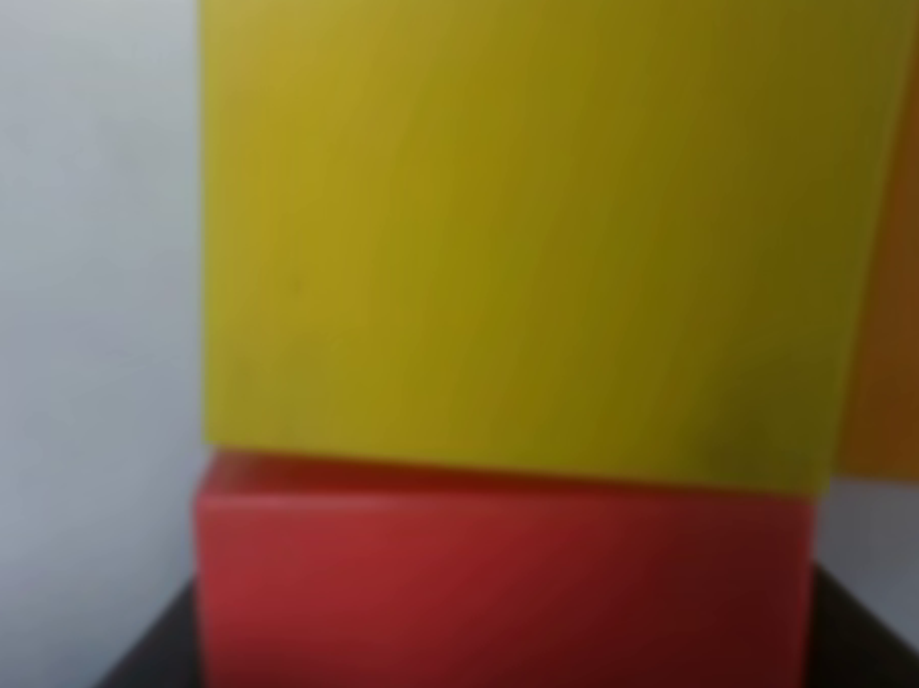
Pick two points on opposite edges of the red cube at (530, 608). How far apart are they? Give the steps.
Real size ≈ 4.4 cm
Edge pixels: (197, 608), (808, 608)
Size in pixels = 808 - 197 = 611 px
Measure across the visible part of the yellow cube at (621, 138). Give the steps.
Real size ≈ 4.3 cm
Edge pixels: (206, 111), (886, 156)
Size in pixels = sqrt((886 - 206)^2 + (156 - 111)^2) = 681 px
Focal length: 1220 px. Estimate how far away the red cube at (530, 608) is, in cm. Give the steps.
Distance from the camera = focal length * real size / size in pixels = 1220 * 4.4 / 611 = 8.8 cm
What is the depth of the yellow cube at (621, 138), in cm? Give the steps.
Distance from the camera = focal length * real size / size in pixels = 1220 * 4.3 / 681 = 7.7 cm
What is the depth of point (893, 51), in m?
0.07
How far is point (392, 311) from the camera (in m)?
0.08
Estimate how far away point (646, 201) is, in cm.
7.8
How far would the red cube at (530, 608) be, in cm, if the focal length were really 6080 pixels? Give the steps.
Distance from the camera = focal length * real size / size in pixels = 6080 * 4.4 / 611 = 43.8 cm
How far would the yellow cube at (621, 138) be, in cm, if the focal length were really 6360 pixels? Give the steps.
Distance from the camera = focal length * real size / size in pixels = 6360 * 4.3 / 681 = 40.2 cm
